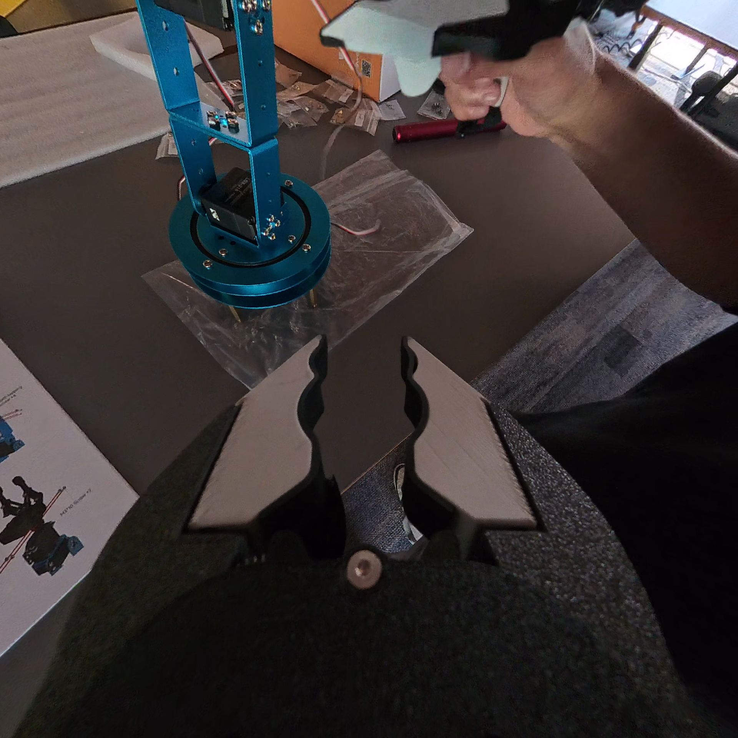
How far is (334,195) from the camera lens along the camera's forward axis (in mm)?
359

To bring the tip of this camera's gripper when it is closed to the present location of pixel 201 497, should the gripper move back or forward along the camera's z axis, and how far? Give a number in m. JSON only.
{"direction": "back", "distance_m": 0.086}

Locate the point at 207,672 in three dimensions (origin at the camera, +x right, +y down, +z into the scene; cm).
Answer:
(-2.1, 4.0, 4.1)

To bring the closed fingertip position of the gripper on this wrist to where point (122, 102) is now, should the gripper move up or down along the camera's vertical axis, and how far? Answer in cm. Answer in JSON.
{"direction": "up", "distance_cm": 32.0}

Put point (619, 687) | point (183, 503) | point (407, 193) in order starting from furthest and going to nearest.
point (407, 193)
point (183, 503)
point (619, 687)

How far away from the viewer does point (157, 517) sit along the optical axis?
0.063 meters

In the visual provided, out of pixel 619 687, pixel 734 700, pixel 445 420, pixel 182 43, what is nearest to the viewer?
pixel 619 687

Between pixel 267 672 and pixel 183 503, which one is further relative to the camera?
pixel 183 503

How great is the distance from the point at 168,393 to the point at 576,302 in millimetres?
1979

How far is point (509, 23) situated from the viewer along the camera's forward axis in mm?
164

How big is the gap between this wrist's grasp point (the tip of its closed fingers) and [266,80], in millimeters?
142

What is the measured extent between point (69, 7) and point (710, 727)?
1824mm

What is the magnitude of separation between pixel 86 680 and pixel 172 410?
24.4cm

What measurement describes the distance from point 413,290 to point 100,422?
29.6 centimetres

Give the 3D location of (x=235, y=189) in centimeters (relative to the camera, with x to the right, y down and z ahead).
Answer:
(-9.3, -12.5, 21.6)

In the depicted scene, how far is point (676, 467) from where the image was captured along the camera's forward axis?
18.9 centimetres

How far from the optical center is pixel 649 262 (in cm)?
184.9

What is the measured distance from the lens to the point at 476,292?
1.059 feet

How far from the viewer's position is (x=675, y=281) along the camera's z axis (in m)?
1.808

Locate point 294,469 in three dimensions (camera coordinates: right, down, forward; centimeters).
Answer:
(-1.8, 2.4, 7.3)

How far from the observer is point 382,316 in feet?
0.995

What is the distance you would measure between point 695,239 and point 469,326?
0.643 ft

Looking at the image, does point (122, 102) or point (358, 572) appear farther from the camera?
point (122, 102)

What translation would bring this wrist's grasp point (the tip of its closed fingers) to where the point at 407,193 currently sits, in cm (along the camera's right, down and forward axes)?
(4.6, -19.4, 21.6)

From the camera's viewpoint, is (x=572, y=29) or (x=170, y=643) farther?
(x=572, y=29)

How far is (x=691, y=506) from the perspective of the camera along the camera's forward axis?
170 millimetres

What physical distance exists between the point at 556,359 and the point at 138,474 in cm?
173.6
